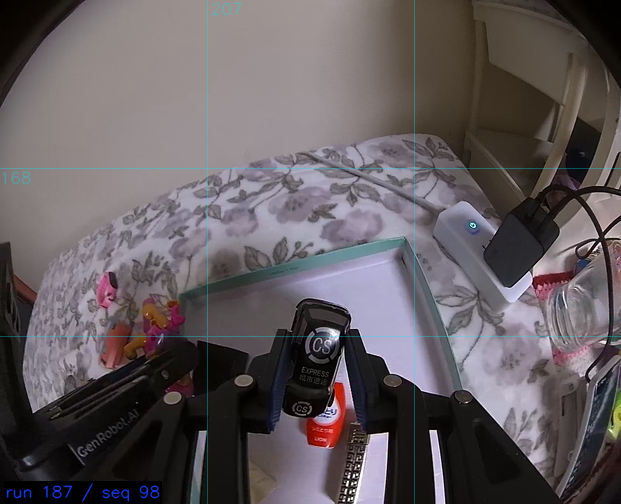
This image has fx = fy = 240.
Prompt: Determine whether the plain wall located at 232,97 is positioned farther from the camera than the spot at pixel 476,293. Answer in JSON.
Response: {"value": true}

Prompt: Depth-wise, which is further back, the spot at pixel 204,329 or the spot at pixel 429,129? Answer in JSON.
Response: {"value": "spot at pixel 429,129"}

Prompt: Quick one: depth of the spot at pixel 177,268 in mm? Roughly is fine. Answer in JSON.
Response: {"value_mm": 278}

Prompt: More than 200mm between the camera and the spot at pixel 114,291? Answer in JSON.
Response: {"value": true}

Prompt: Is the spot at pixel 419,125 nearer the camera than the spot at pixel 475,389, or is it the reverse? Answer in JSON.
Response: {"value": "spot at pixel 475,389"}

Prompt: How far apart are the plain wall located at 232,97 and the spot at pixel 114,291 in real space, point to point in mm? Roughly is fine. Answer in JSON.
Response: {"value_mm": 357}

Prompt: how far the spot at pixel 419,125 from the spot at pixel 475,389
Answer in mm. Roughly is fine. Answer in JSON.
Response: {"value_mm": 409}

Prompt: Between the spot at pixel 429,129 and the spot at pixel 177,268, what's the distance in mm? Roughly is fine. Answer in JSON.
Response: {"value_mm": 471}

